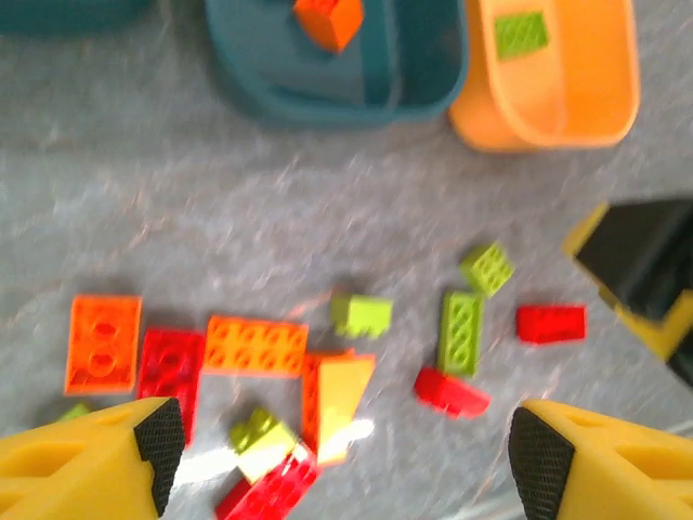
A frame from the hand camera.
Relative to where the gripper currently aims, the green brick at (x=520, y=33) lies 14.9 centimetres right and 9.1 centimetres up.
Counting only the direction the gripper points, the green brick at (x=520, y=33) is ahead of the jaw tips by 35.0 centimetres.
